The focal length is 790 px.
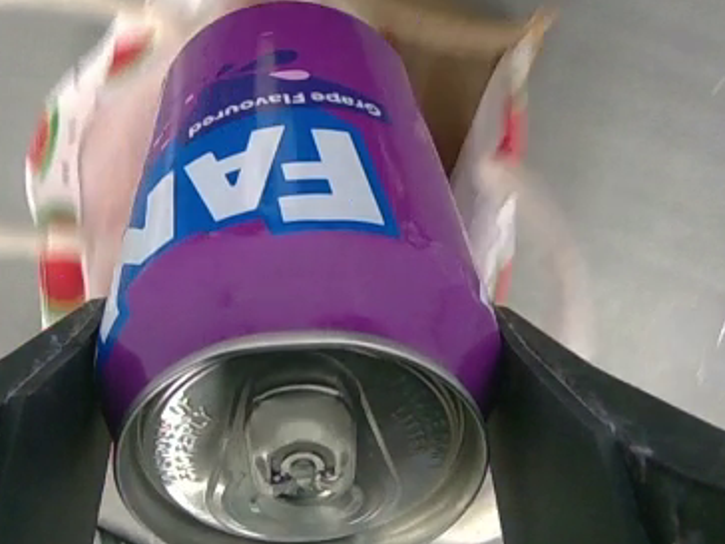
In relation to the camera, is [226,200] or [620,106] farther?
[620,106]

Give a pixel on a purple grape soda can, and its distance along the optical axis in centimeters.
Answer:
(291, 315), 10.2 centimeters

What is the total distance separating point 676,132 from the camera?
0.41 m

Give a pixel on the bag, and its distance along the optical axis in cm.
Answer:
(498,104), 28.0 cm

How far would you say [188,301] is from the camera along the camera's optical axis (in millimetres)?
106

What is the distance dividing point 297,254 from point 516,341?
3.7 cm

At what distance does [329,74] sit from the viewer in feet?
0.48

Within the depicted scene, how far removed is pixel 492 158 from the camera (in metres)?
0.28

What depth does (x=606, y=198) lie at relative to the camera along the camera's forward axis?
0.42 metres

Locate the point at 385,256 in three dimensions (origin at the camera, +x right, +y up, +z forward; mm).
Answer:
(3, 2, 110)

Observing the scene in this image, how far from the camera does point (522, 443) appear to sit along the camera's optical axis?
11.3cm

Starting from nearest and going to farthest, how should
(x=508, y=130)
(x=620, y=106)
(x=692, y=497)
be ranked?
1. (x=692, y=497)
2. (x=508, y=130)
3. (x=620, y=106)

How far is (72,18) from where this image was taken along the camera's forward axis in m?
0.43

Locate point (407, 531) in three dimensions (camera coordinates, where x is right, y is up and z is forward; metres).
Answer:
(0.007, -0.042, 0.129)

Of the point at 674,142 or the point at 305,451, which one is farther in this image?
the point at 674,142

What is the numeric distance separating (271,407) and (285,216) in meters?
0.03

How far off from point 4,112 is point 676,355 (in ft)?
1.33

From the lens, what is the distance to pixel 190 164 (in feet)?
0.42

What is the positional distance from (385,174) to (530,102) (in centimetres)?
30.7
